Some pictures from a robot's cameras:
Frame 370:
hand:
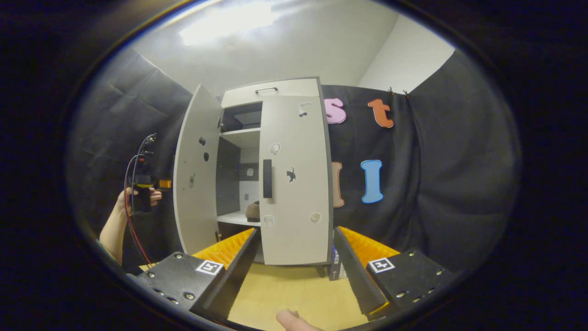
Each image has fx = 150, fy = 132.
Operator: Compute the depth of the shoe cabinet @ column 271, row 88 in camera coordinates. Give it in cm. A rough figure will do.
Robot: 64
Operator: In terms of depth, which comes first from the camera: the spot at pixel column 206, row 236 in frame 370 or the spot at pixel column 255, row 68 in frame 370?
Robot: spot at pixel column 206, row 236 in frame 370
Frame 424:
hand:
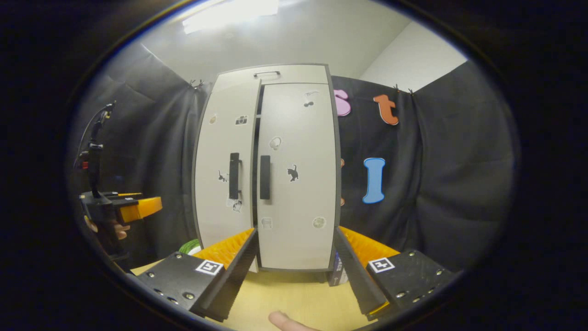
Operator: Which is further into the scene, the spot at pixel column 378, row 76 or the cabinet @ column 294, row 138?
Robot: spot at pixel column 378, row 76
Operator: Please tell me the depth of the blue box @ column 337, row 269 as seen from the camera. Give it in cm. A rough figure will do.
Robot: 43
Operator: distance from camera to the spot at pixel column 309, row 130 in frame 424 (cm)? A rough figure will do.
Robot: 47
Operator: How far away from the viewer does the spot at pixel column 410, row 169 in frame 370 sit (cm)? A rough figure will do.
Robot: 82
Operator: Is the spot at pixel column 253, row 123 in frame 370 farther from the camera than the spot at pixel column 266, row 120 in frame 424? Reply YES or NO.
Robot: YES
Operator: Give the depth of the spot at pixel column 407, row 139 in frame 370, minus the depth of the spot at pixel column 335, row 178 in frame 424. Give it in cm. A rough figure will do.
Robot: 36
